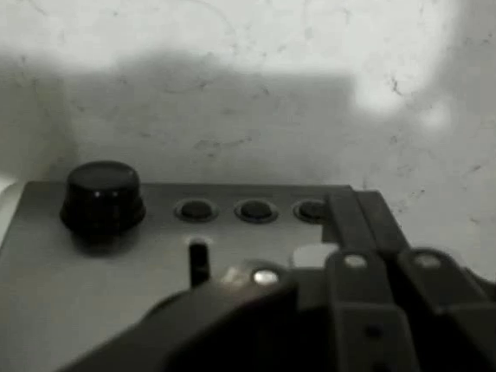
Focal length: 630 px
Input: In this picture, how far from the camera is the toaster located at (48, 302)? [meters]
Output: Roughly 0.187 meters from the viewpoint.
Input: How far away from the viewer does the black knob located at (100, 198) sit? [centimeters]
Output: Looks like 21.2 centimeters.
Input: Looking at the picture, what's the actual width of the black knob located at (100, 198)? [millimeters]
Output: It's about 27 millimeters across.
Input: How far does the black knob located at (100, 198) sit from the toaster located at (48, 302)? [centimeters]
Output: It's about 4.0 centimeters.
